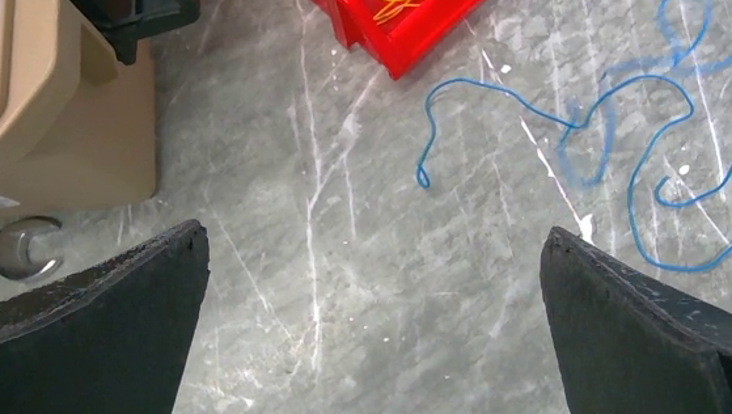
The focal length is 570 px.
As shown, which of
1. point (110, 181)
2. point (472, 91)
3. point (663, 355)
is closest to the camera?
point (663, 355)

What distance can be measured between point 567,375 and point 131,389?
0.09 meters

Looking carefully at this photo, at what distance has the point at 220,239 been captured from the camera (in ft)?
1.29

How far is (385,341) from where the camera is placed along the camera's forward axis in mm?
368

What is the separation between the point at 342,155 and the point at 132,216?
0.15 m

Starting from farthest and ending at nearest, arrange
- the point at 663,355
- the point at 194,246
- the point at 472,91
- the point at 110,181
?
the point at 472,91 → the point at 110,181 → the point at 194,246 → the point at 663,355

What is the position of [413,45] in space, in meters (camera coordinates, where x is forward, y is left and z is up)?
(0.378, -0.032, 0.110)

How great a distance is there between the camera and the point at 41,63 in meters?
0.23

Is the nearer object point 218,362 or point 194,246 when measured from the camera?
point 194,246

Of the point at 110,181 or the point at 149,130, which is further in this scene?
the point at 149,130

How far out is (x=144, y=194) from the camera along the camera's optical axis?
38.8 centimetres

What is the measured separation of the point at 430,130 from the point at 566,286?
0.28 metres

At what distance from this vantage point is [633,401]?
91 millimetres

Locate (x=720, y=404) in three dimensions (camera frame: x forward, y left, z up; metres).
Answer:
(0.066, -0.042, -0.023)

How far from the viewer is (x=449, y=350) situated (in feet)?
1.19

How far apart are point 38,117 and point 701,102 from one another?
16.00 inches

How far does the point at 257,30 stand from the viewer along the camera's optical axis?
0.43 metres

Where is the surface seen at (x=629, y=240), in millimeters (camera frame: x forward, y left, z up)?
(369, -176, -22)

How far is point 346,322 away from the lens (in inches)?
14.68

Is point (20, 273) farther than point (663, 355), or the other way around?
point (20, 273)

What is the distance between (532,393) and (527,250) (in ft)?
0.29

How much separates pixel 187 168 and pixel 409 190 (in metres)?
0.16

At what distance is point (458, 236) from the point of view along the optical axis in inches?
14.94
